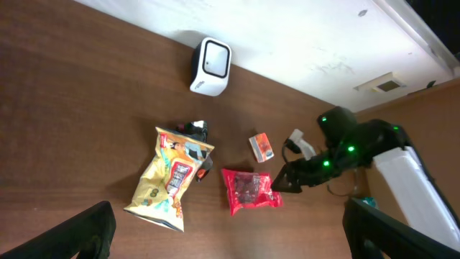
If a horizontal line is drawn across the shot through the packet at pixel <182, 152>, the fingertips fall below it.
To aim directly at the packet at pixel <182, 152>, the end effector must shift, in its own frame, down.
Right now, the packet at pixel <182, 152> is 15 inches from the gripper tips.
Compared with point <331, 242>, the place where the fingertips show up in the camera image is higher.
